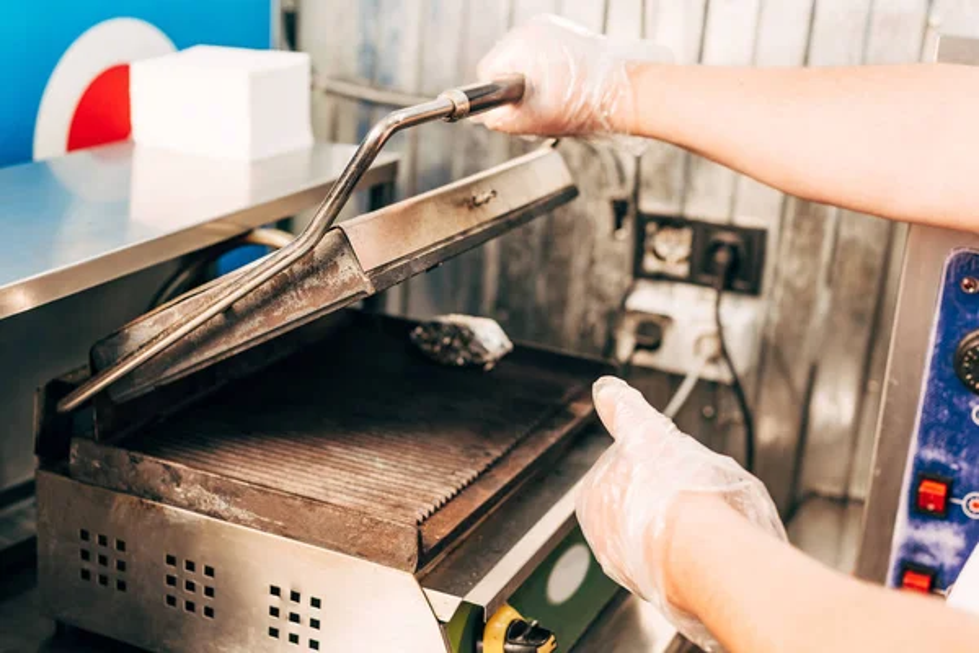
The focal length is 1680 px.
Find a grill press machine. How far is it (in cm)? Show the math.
Pixel: (325, 448)
Opposite edges: (41, 560), (599, 364)
Span in pixels = √((599 − 41)² + (560 − 364)²) = 591 px
True span ≈ 49.5 cm
Depth = focal length × true span / span in pixels = 1680 × 49.5 / 591 = 140.7 cm
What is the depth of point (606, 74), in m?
1.55
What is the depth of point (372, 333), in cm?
172.9
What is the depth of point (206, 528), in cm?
137.4
